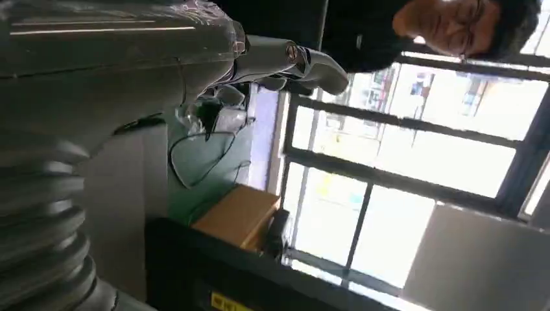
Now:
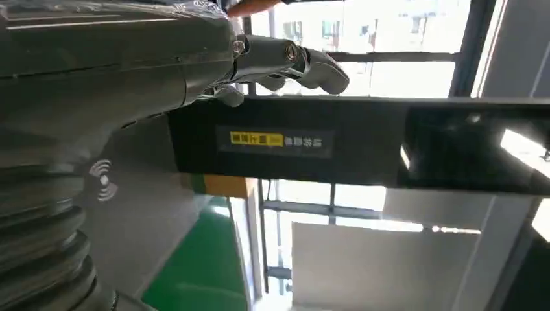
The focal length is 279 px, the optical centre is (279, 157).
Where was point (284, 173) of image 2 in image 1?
out of view
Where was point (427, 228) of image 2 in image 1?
out of view
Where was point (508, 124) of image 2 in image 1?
out of view
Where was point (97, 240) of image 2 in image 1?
out of view
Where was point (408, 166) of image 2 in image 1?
out of view
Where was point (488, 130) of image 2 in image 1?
out of view
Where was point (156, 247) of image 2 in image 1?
out of view
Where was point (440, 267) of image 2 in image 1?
out of view
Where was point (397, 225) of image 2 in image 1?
[415, 310]
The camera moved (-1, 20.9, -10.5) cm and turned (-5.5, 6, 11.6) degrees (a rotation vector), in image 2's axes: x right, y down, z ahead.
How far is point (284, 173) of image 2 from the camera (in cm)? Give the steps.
Match in image 1: out of view, so can't triangulate
Estimated depth ≈ 49.2 cm
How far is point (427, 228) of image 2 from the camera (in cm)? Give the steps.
Match in image 1: out of view, so can't triangulate
Estimated depth ≈ 294.3 cm
